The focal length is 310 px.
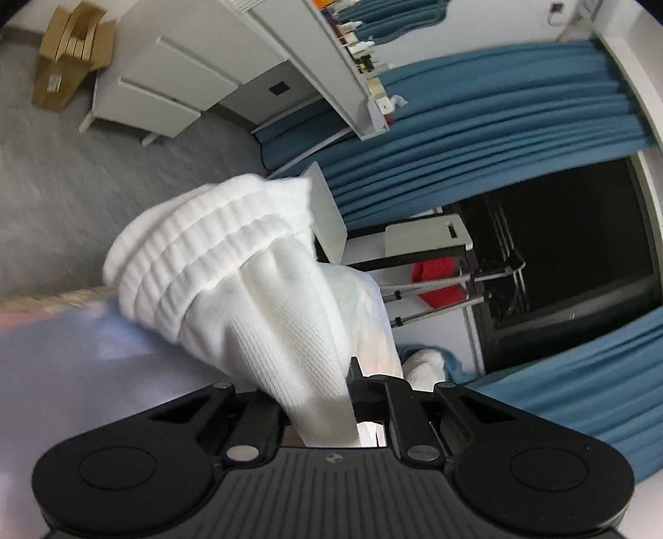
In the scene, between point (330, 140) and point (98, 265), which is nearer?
point (98, 265)

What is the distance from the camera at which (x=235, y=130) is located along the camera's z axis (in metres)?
1.597

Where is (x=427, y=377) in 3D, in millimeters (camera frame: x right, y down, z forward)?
(417, 374, 1202)

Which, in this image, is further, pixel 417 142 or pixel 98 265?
pixel 417 142

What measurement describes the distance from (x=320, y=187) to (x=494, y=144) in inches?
37.81

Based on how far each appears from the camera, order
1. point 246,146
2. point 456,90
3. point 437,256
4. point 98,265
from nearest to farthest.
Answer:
point 98,265, point 437,256, point 456,90, point 246,146

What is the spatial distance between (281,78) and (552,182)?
5.221 ft

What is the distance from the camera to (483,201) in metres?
1.526

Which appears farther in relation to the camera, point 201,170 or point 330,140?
point 330,140

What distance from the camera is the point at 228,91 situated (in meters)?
0.822

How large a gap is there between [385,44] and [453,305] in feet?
4.416

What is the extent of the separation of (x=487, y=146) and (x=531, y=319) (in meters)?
0.991

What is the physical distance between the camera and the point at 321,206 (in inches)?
48.46

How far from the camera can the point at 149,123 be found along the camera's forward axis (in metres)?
0.807

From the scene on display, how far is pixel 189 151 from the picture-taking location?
1.218 meters

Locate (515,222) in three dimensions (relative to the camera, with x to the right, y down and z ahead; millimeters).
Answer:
(1060, -371, 1483)

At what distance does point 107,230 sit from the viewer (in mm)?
787

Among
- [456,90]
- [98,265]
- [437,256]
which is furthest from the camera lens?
[456,90]

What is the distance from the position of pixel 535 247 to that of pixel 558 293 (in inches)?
11.95

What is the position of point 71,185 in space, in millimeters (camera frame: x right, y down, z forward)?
(-799, -321, 677)

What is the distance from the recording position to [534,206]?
4.663 feet

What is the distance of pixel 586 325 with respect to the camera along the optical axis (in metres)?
1.348

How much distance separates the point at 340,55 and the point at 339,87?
0.181 meters
